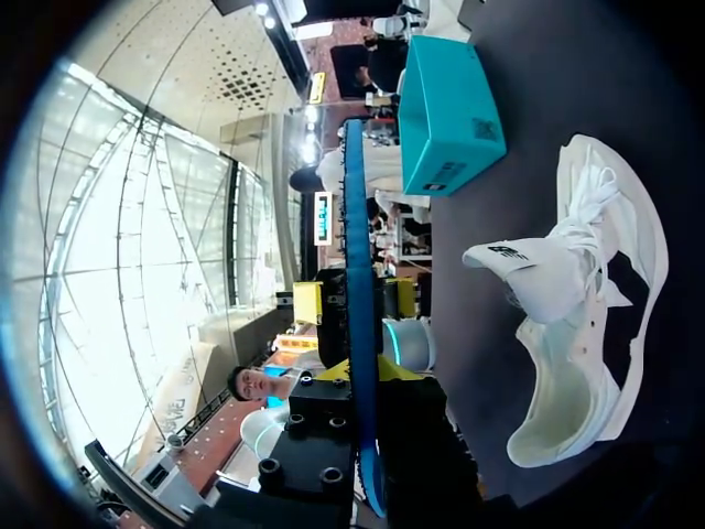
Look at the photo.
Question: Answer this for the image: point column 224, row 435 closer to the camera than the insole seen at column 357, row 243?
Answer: No.

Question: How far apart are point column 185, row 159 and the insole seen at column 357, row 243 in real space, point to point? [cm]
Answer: ~567.5 cm.

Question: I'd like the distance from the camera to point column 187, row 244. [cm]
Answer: ~375.5 cm.

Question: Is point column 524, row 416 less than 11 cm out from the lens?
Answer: No.

